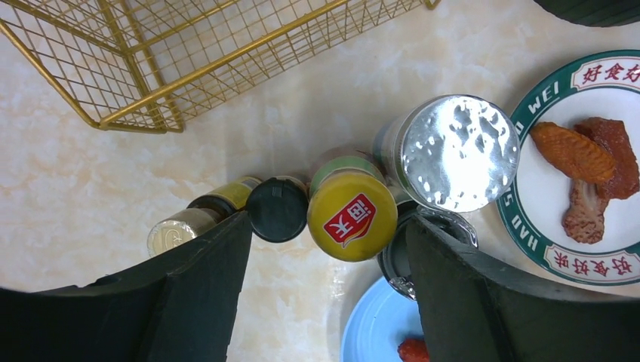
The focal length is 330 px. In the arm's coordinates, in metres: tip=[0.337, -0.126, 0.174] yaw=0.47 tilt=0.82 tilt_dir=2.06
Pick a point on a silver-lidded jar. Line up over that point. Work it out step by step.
Silver-lidded jar: pixel (460, 151)
Going straight down, the gripper lands at: (325, 223)
Gap right in the image ≈ 0.063 m
Gap up in the image ≈ 0.033 m
Image right, in the arm's axes = (cos(yaw), sin(yaw)) = (cos(0.47), sin(0.47)) = (0.892, 0.453)
Image up, in the arm's axes = (-sin(yaw), cos(yaw)) = (-0.453, 0.892)
Move = gap right * image right + gap up * image up = 0.063 * (0.892, 0.453) + 0.033 * (-0.453, 0.892) = (0.041, 0.058) m
Goal = tip + move = (0.337, -0.126) + (0.041, 0.058) = (0.378, -0.068) m
Length of the move = sqrt(0.041^2 + 0.058^2) = 0.071 m
Lined up already (within 0.02 m)? 0.071 >= 0.02, so no
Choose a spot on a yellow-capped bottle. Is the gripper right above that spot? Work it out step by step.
Yellow-capped bottle: pixel (352, 215)
Going straight down, the gripper lands at: (325, 223)
Gap right in the image ≈ 0.010 m
Gap up in the image ≈ 0.009 m
Image right, in the arm's axes = (cos(yaw), sin(yaw)) = (cos(0.47), sin(0.47)) = (0.892, 0.453)
Image up, in the arm's axes = (-sin(yaw), cos(yaw)) = (-0.453, 0.892)
Move = gap right * image right + gap up * image up = 0.010 * (0.892, 0.453) + 0.009 * (-0.453, 0.892) = (0.005, 0.013) m
Goal = tip + move = (0.337, -0.126) + (0.005, 0.013) = (0.342, -0.113) m
Length of the move = sqrt(0.005^2 + 0.013^2) = 0.014 m
Lined up (within 0.02 m)? 0.014 < 0.02, so yes
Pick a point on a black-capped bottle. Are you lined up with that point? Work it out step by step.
Black-capped bottle: pixel (278, 209)
Going straight down, the gripper lands at: (325, 223)
Gap right in the image ≈ -0.031 m
Gap up in the image ≈ -0.001 m
Image right, in the arm's axes = (cos(yaw), sin(yaw)) = (cos(0.47), sin(0.47)) = (0.892, 0.453)
Image up, in the arm's axes = (-sin(yaw), cos(yaw)) = (-0.453, 0.892)
Move = gap right * image right + gap up * image up = -0.031 * (0.892, 0.453) + (-0.001) * (-0.453, 0.892) = (-0.027, -0.015) m
Goal = tip + move = (0.337, -0.126) + (-0.027, -0.015) = (0.310, -0.141) m
Length of the move = sqrt((-0.027)^2 + (-0.015)^2) = 0.031 m
Lined up (within 0.02 m)? 0.031 >= 0.02, so no
